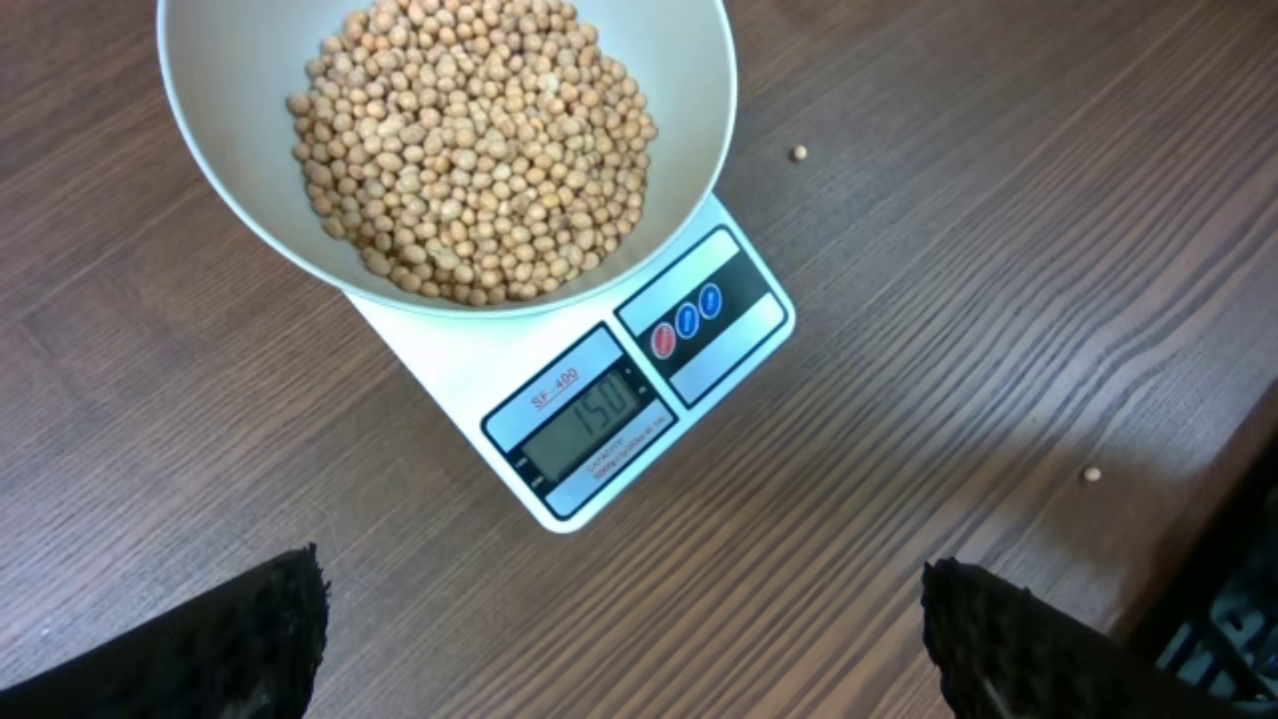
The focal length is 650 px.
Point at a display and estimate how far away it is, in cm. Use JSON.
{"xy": [606, 406], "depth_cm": 27.6}
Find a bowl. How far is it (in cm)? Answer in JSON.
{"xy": [236, 42], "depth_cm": 20.0}
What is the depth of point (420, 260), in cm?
22.7
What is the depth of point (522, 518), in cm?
28.0
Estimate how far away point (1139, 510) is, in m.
0.36
